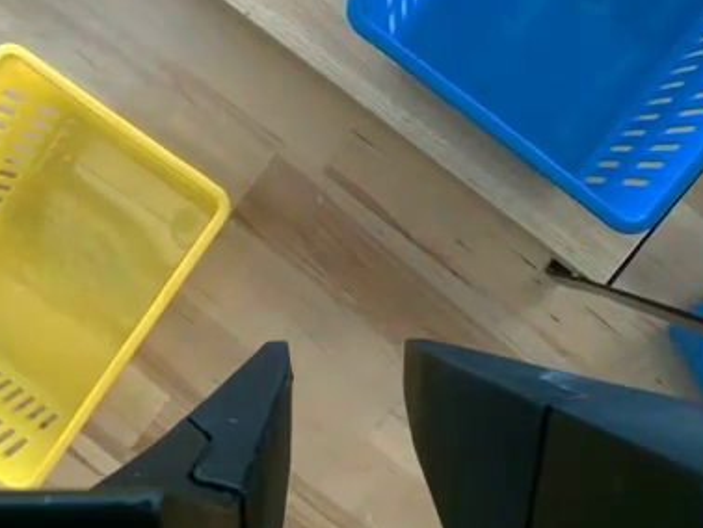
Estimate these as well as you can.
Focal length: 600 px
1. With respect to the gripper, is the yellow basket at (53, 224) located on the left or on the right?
left
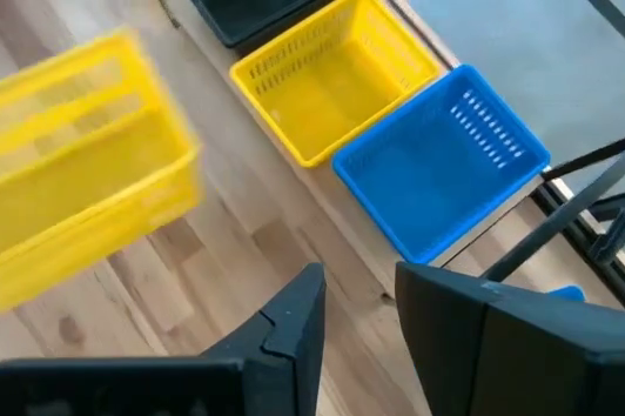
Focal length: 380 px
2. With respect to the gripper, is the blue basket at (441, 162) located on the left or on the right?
right
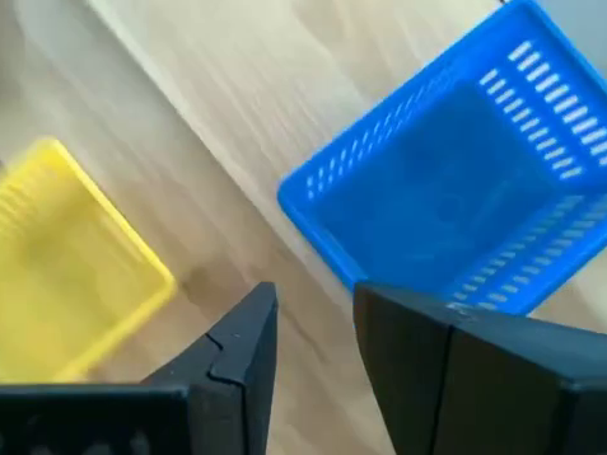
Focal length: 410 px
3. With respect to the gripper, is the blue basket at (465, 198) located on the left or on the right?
right
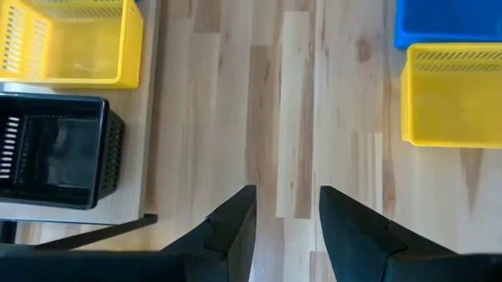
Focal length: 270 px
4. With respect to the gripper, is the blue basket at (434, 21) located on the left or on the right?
right
